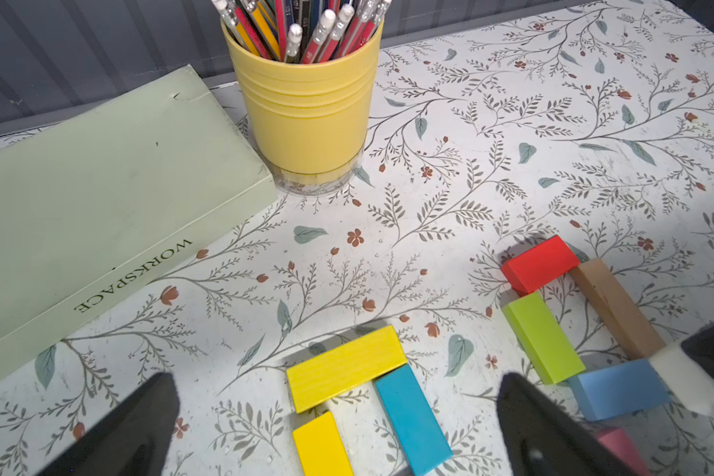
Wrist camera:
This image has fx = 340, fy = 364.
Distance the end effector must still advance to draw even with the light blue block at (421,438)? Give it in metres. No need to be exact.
The remaining forward travel before the fingers are even with the light blue block at (421,438) is 0.08 metres.
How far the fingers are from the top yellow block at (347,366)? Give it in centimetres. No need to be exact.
The top yellow block at (347,366) sits 18 centimetres from the gripper's fingertips.
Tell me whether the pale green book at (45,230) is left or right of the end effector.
To grasp the pale green book at (45,230), the jaws have to slide left.
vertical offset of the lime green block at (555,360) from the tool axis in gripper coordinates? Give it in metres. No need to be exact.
For the arm to point straight at the lime green block at (555,360), its up/down shift in the gripper's own frame is 0.14 metres down.
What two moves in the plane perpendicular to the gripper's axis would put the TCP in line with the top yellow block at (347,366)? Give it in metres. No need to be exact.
In the tool frame, pointing the fingers straight at the top yellow block at (347,366) calls for a shift of 0.01 metres right and 0.14 metres down.
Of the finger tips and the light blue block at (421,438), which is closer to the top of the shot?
The finger tips are nearer the top of the shot than the light blue block at (421,438).
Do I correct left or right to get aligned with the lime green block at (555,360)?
Compared with the jaws, the lime green block at (555,360) is off to the right.
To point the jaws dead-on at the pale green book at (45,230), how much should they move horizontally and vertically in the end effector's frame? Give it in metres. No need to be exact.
To center the pale green book at (45,230) on the tool axis, the gripper moves 0.24 metres left and 0.06 metres down.
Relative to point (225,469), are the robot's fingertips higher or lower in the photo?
The robot's fingertips are higher in the photo.
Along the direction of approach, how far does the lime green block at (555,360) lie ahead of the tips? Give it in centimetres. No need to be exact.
For the fingertips to be even with the lime green block at (555,360), the arm must advance 12 centimetres.
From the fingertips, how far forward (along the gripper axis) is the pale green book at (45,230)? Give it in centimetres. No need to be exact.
The forward distance from the fingertips along the gripper's axis to the pale green book at (45,230) is 18 centimetres.
